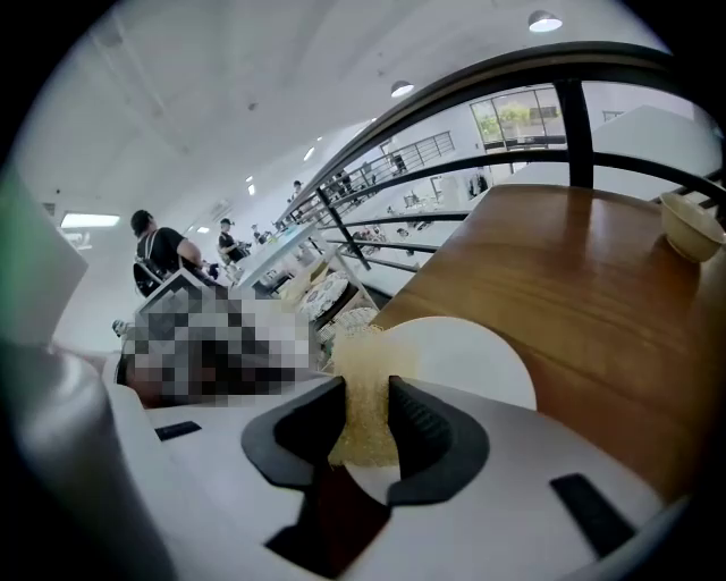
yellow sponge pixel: <365, 393>
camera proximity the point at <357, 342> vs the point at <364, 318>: The point at <357, 342>
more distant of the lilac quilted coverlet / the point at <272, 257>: Lilac quilted coverlet not visible
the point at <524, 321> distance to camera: 11.9 centimeters
